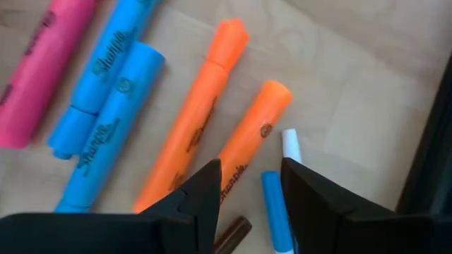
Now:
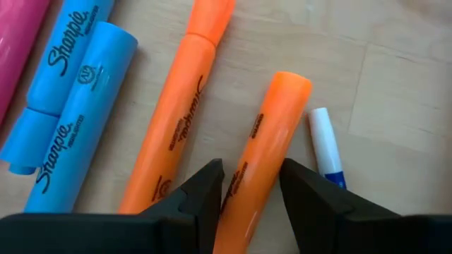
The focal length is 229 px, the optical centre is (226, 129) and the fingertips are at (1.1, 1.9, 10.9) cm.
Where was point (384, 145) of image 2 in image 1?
[347, 163]
